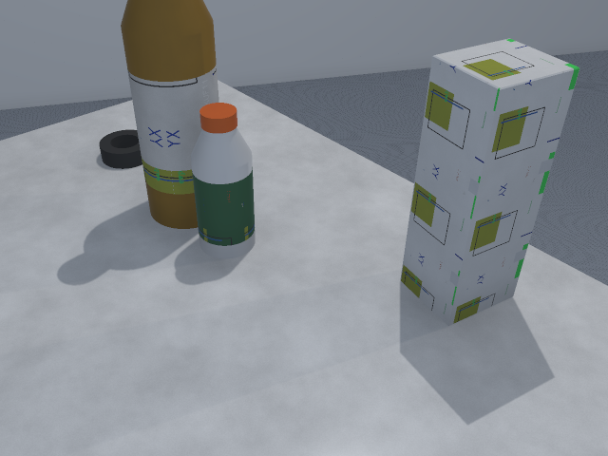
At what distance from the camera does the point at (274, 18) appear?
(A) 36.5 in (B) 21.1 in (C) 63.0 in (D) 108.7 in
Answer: (D) 108.7 in
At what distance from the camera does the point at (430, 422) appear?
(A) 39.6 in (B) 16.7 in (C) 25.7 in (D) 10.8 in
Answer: (B) 16.7 in
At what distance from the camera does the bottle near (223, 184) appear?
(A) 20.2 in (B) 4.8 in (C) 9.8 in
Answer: (A) 20.2 in
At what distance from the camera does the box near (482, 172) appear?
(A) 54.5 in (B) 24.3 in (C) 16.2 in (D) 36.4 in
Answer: (C) 16.2 in
